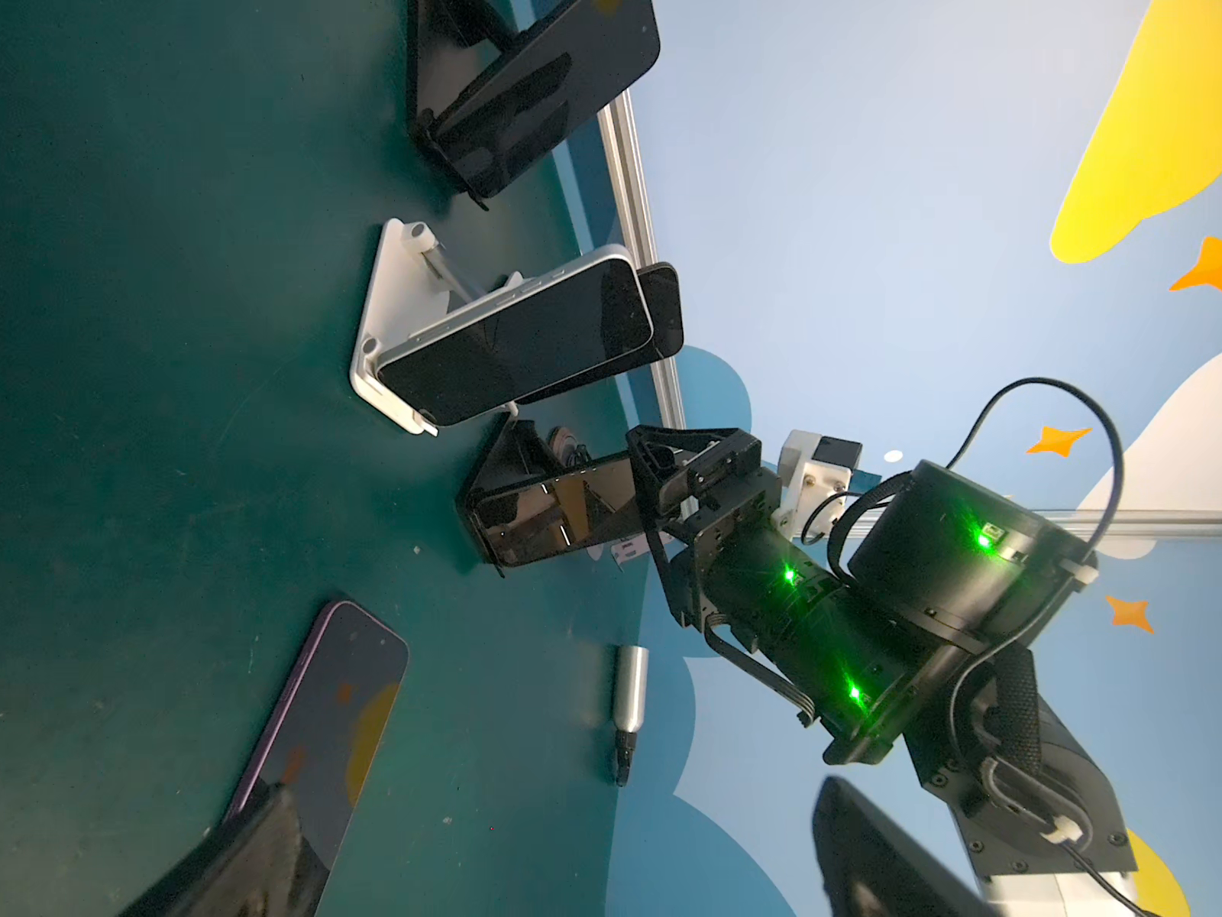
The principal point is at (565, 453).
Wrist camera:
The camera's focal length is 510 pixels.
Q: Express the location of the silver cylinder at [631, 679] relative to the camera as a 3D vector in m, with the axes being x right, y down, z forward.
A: (0.113, 0.239, 0.760)
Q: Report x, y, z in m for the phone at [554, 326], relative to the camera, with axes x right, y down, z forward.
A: (0.000, -0.088, 0.268)
